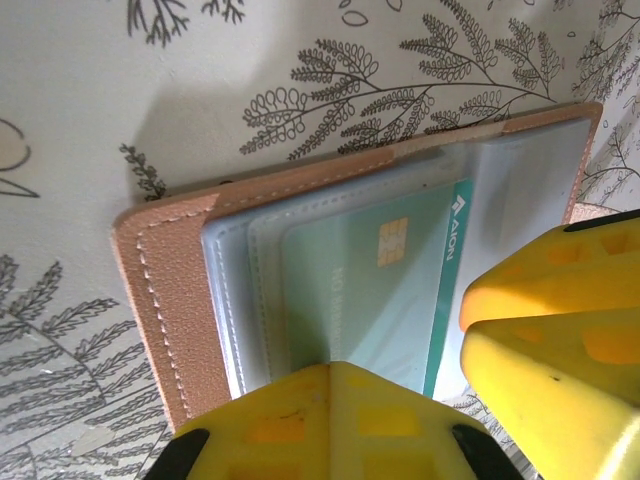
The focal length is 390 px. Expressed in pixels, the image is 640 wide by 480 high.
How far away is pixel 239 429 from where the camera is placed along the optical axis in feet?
0.21

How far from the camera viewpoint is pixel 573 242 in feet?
0.34

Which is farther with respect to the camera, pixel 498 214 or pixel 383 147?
pixel 498 214

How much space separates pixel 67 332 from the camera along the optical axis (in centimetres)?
6.5

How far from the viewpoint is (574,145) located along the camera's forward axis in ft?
0.44

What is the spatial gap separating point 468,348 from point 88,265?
0.08 metres

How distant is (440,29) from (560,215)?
98 mm

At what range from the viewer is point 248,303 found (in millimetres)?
74

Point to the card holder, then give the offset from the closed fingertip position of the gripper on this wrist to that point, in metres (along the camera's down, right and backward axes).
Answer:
[165,290], offset (-0.026, -0.029, 0.026)

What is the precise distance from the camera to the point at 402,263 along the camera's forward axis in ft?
0.32

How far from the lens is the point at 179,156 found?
0.07 metres

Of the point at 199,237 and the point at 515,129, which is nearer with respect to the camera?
the point at 199,237

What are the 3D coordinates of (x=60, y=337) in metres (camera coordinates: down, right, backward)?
(0.016, -0.044, -0.065)

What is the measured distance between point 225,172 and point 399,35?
4.7cm

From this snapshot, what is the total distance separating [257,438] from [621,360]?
67 mm

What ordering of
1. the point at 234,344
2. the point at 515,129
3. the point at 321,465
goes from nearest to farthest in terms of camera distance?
the point at 321,465 < the point at 234,344 < the point at 515,129

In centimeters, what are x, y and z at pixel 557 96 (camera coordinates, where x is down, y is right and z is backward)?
(-4.8, 7.7, -12.8)

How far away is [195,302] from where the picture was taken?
0.07 m

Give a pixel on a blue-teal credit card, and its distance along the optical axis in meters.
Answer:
(370,290), 0.092 meters
